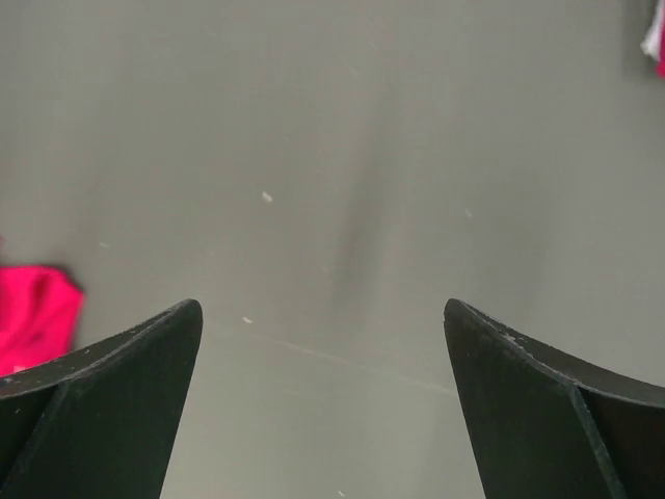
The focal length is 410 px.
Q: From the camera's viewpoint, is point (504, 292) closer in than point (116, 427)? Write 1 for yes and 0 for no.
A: 0
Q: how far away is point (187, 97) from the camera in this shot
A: 0.359 meters
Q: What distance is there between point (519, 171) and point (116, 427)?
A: 0.328 meters
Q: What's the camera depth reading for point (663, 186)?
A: 0.316 meters
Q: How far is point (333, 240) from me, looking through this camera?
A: 0.343 meters
